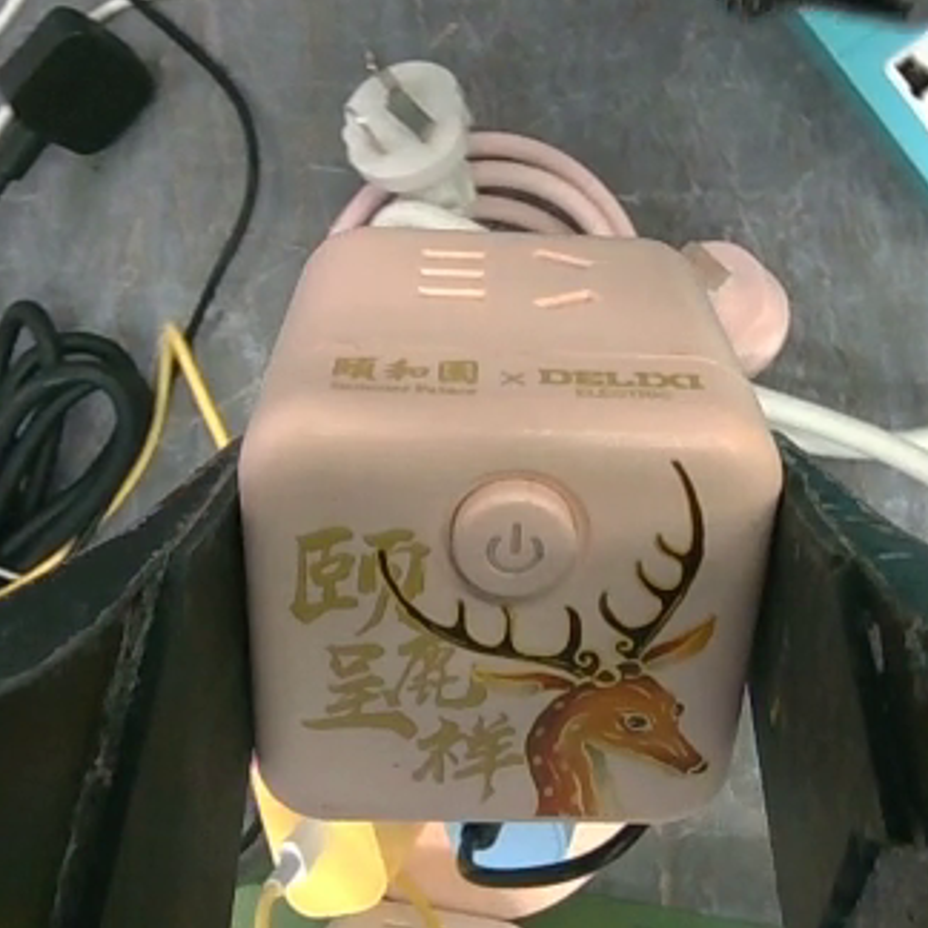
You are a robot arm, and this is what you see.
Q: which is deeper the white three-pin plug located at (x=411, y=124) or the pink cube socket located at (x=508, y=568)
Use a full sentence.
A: For the white three-pin plug located at (x=411, y=124) versus the pink cube socket located at (x=508, y=568), the deeper object is the white three-pin plug.
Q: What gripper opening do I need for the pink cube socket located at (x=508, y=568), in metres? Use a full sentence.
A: For the pink cube socket located at (x=508, y=568), the width is 0.053 metres.
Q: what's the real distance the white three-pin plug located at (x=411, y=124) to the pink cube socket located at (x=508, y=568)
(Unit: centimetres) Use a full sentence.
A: The Euclidean distance from the white three-pin plug located at (x=411, y=124) to the pink cube socket located at (x=508, y=568) measures 19.0 centimetres.
